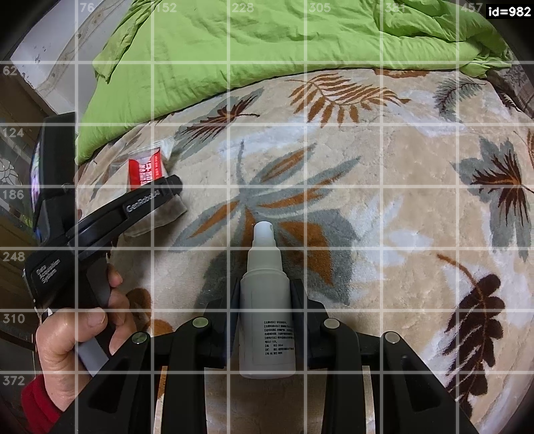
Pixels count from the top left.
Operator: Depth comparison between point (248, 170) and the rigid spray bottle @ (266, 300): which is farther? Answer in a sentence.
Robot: Of point (248, 170) and the rigid spray bottle @ (266, 300), the more distant from the viewpoint is point (248, 170).
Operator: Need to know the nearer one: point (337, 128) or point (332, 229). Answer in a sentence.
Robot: Point (337, 128) and point (332, 229) differ in depth, and the closer of them is point (332, 229).
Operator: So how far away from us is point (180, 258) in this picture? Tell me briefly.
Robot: The camera's distance to point (180, 258) comes out to 0.165 meters.
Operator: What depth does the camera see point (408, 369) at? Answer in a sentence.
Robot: In this image, the depth of point (408, 369) is roughly 0.048 meters.
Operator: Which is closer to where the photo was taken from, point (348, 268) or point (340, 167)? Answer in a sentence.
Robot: Of point (348, 268) and point (340, 167), the lower depth value goes to point (348, 268).
